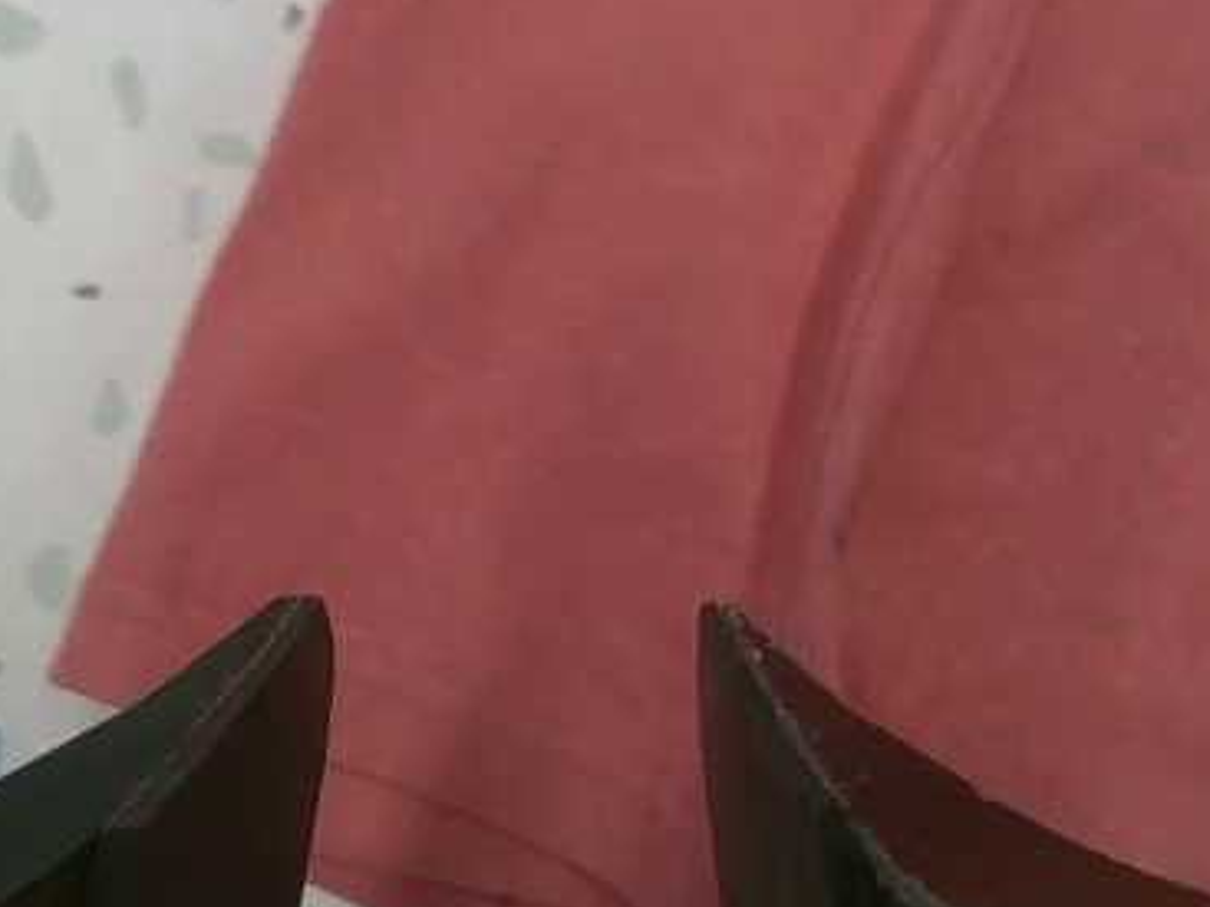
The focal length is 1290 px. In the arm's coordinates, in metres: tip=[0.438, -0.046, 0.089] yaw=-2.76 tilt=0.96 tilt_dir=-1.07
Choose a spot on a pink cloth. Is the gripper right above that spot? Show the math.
Pink cloth: pixel (1106, 341)
Spot straight below the gripper: (602, 604)
Offset right in the picture ≈ 0.086 m
Offset up in the picture ≈ 0.045 m
Picture right, in the arm's axes = (cos(yaw), sin(yaw)) = (cos(-2.76), sin(-2.76)) = (-0.928, -0.372)
Picture up, in the arm's axes = (-sin(yaw), cos(yaw)) = (0.372, -0.928)
Move = offset right × picture right + offset up × picture up = 0.086 × (-0.928, -0.372) + 0.045 × (0.372, -0.928) = (-0.063, -0.074) m
New position = tip + move = (0.438, -0.046) + (-0.063, -0.074) = (0.375, -0.120) m
Length of the move = √((-0.063)² + (-0.074)²) = 0.097 m
Lined up (within 0.02 m)? 0.097 ≥ 0.02, so no
